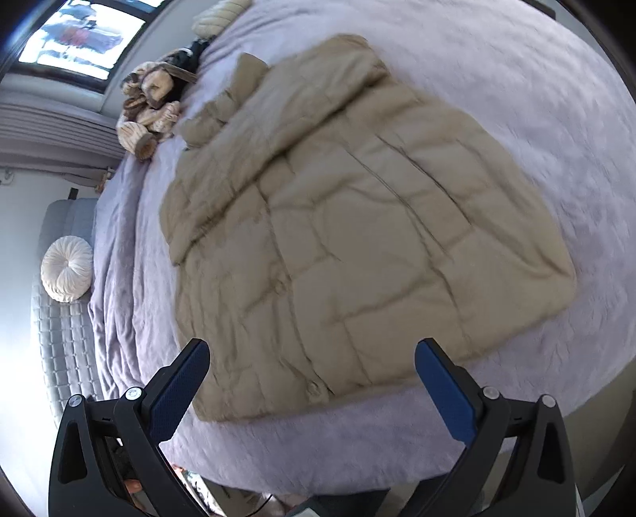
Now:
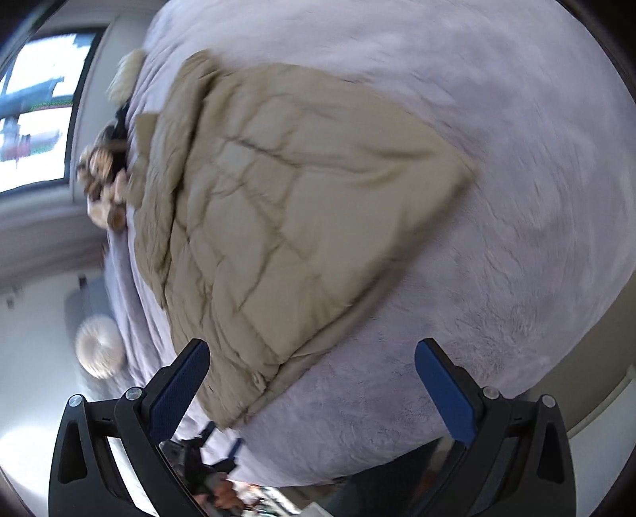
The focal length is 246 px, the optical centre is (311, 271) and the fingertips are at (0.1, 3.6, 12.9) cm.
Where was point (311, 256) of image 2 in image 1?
[463, 305]
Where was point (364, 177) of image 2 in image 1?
[526, 267]
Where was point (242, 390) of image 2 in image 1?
[286, 396]
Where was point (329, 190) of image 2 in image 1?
[497, 261]
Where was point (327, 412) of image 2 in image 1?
[384, 438]
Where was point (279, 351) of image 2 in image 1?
[373, 373]
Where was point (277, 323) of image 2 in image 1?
[386, 348]
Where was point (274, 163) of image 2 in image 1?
[453, 207]
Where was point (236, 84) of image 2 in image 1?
[415, 100]
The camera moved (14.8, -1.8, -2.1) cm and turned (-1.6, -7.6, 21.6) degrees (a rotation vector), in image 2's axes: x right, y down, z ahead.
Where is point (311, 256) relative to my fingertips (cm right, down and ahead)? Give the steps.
Same point in image 1: (463, 305)
Lens distortion: too large to triangulate
Depth ≈ 18.2 cm
Right of the camera = (x − centre x) × depth / focal length = (311 − 311) × 18.2 / 246 = 0.0 cm
Down from the camera = (y − centre y) × depth / focal length = (256 − 271) × 18.2 / 246 = -1.1 cm
From the fingertips = (right, down, depth) − fingertips = (0.0, -1.1, 18.2) − (0.1, 3.6, 12.9) = (-0.1, -4.7, 5.3) cm
Between the fingers? no
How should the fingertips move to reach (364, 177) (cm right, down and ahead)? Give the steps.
Same point in image 1: (526, 267)
Lens distortion: too large to triangulate
Depth ≈ 14.0 cm
Right of the camera ≈ 3.2 cm
Down from the camera ≈ -5.7 cm
From the fingertips = (right, down, depth) − fingertips = (3.2, -5.7, 14.0) − (0.1, 3.6, 12.9) = (3.1, -9.3, 1.1) cm
Between the fingers? no
